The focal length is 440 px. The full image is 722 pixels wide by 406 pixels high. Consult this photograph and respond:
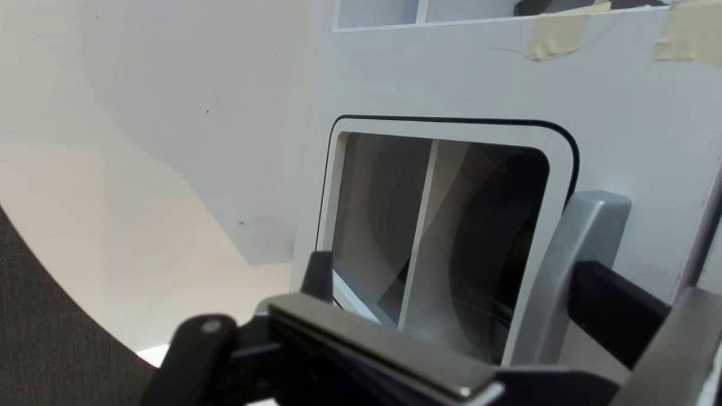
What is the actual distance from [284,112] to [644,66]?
0.325 meters

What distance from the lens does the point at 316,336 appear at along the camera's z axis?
9.8cm

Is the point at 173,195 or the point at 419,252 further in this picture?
the point at 173,195

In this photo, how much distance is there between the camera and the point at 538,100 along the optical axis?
18.5 cm

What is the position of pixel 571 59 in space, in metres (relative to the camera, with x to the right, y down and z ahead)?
(0.083, -0.057, 0.174)

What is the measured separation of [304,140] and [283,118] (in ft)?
0.103

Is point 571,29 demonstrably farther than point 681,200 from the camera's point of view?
Yes

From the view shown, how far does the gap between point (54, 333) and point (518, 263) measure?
1.283 metres

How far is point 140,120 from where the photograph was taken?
0.368 meters

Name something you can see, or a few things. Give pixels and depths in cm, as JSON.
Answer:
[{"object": "pale inner shelf", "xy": [419, 227], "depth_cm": 27.5}]

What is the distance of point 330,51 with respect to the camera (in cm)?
34.4

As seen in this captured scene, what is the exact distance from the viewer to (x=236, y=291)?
18.08 inches

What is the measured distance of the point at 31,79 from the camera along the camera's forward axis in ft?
1.068

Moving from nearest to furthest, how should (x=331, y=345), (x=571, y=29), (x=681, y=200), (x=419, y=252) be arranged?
(x=331, y=345) → (x=681, y=200) → (x=571, y=29) → (x=419, y=252)

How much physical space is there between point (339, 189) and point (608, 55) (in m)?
0.221

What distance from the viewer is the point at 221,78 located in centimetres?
38.9

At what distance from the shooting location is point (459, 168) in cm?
26.4

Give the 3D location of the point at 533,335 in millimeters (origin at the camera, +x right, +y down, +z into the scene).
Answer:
(63, 48, 160)
